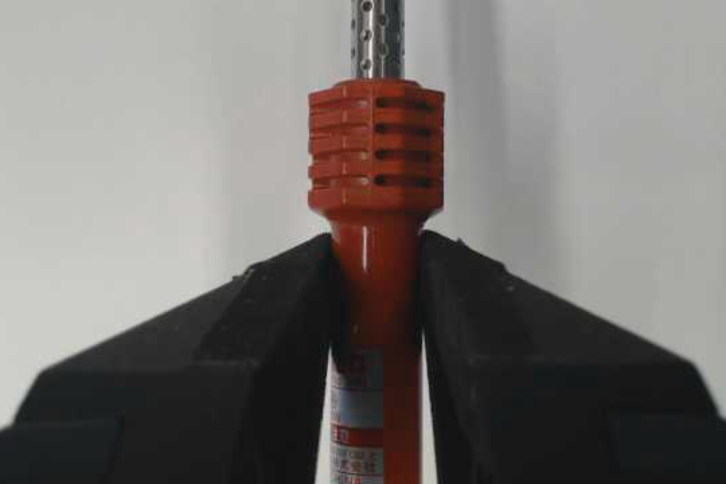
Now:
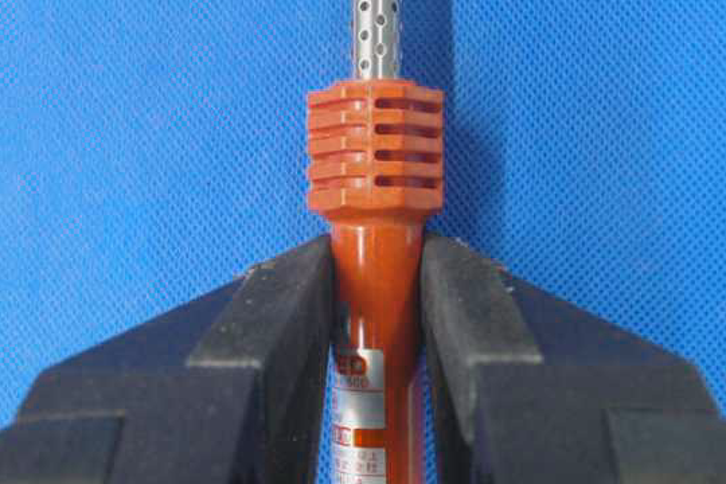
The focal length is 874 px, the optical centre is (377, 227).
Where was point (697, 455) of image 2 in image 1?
on the gripper
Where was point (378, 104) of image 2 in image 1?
moved
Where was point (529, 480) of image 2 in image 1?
on the gripper
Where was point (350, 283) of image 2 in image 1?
moved
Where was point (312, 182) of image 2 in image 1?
moved
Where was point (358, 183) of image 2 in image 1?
moved
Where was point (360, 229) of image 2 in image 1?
moved
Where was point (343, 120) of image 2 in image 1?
moved
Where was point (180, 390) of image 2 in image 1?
on the gripper
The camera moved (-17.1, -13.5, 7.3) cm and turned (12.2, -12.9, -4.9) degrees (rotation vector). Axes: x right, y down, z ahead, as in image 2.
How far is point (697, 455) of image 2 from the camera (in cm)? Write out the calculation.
Match in image 1: it moves with the camera, so can't triangulate
Depth by eye ≈ 7.1 cm
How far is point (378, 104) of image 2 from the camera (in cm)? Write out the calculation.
Match in image 1: it moved, so can't triangulate
Depth by eye ≈ 14.6 cm
